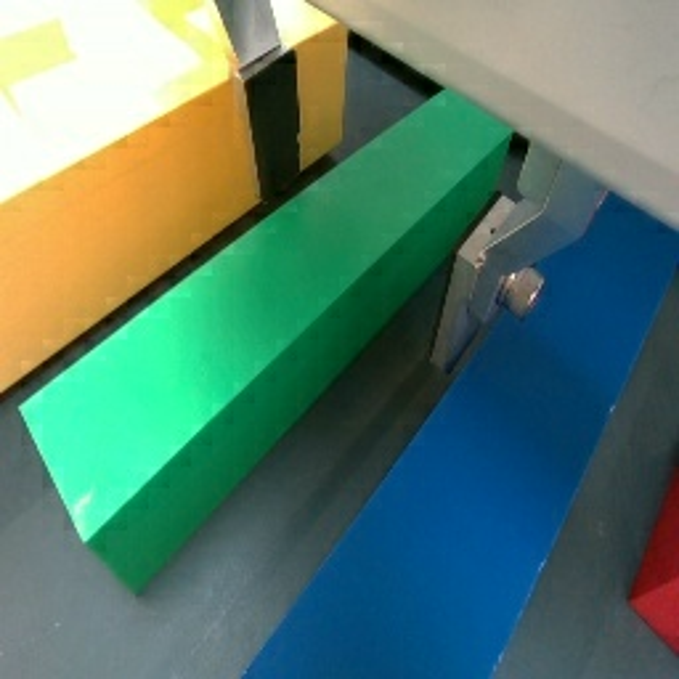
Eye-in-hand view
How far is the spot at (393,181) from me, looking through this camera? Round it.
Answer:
6 inches.
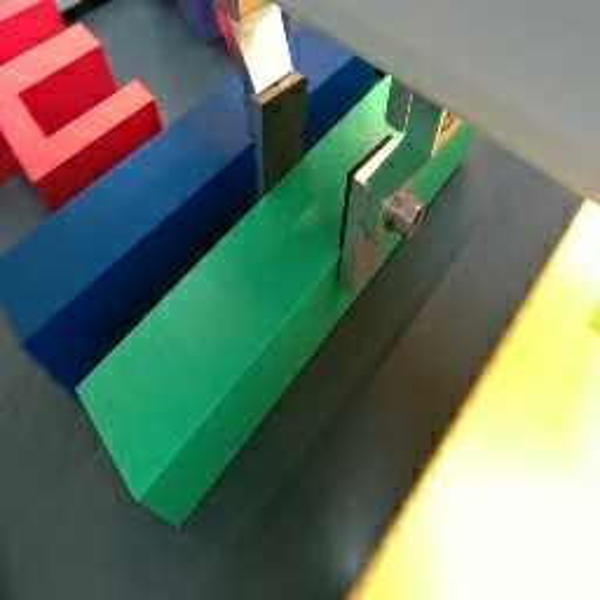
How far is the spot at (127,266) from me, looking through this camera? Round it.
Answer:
6 inches.
